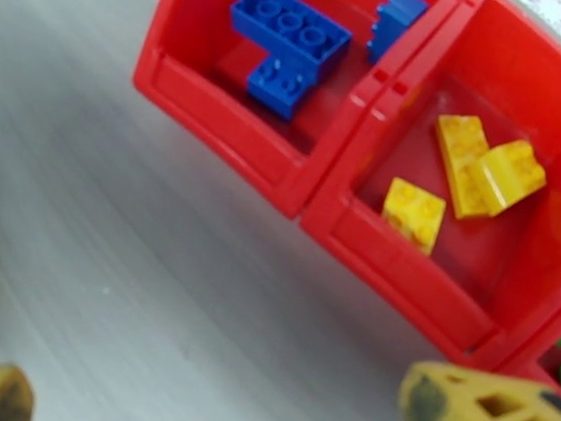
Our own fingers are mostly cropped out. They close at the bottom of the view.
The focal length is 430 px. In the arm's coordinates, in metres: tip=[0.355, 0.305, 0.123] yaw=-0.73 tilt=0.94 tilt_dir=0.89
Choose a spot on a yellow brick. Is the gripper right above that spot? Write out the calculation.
Yellow brick: at (412, 210)
Going straight down, the gripper lands at: (243, 388)
Gap right in the picture: about 0.088 m
Gap up in the picture: about 0.080 m
Picture right, in the arm's axes = (cos(yaw), sin(yaw)) = (cos(-0.73), sin(-0.73)) = (0.745, -0.667)
Picture up, in the arm's axes = (-sin(yaw), cos(yaw)) = (0.667, 0.745)
Move = gap right * picture right + gap up * picture up = 0.088 * (0.745, -0.667) + 0.080 * (0.667, 0.745) = (0.119, 0.001) m
Goal = tip + move = (0.355, 0.305) + (0.119, 0.001) = (0.474, 0.306) m
Length of the move = sqrt(0.119^2 + 0.001^2) = 0.119 m
Lined up (within 0.02 m)? 0.119 >= 0.02, so no
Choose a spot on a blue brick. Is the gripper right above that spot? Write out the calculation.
Blue brick: at (288, 27)
Going straight down, the gripper lands at: (243, 388)
Gap right in the picture: about 0.032 m
Gap up in the picture: about 0.187 m
Picture right, in the arm's axes = (cos(yaw), sin(yaw)) = (cos(-0.73), sin(-0.73)) = (0.745, -0.667)
Picture up, in the arm's axes = (-sin(yaw), cos(yaw)) = (0.667, 0.745)
Move = gap right * picture right + gap up * picture up = 0.032 * (0.745, -0.667) + 0.187 * (0.667, 0.745) = (0.149, 0.118) m
Goal = tip + move = (0.355, 0.305) + (0.149, 0.118) = (0.504, 0.423) m
Length of the move = sqrt(0.149^2 + 0.118^2) = 0.190 m
Lined up (within 0.02 m)? 0.190 >= 0.02, so no
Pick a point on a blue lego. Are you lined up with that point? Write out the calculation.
Blue lego: at (404, 6)
Going straight down, the gripper lands at: (243, 388)
Gap right in the picture: about 0.105 m
Gap up in the picture: about 0.199 m
Picture right, in the arm's axes = (cos(yaw), sin(yaw)) = (cos(-0.73), sin(-0.73)) = (0.745, -0.667)
Picture up, in the arm's axes = (-sin(yaw), cos(yaw)) = (0.667, 0.745)
Move = gap right * picture right + gap up * picture up = 0.105 * (0.745, -0.667) + 0.199 * (0.667, 0.745) = (0.211, 0.078) m
Goal = tip + move = (0.355, 0.305) + (0.211, 0.078) = (0.566, 0.383) m
Length of the move = sqrt(0.211^2 + 0.078^2) = 0.225 m
Lined up (within 0.02 m)? 0.225 >= 0.02, so no
